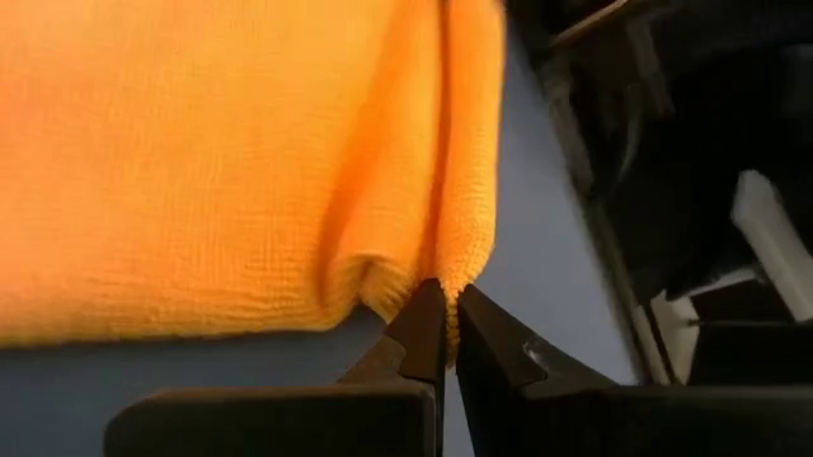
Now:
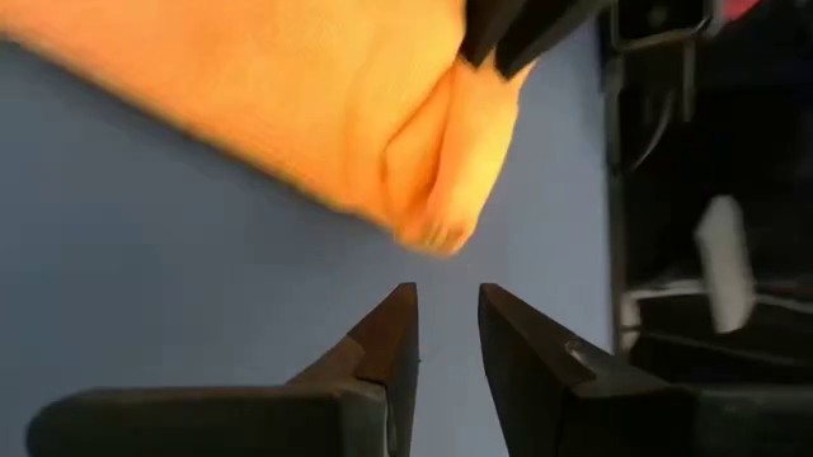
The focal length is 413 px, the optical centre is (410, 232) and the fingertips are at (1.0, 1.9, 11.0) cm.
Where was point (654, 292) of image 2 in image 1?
[708, 286]
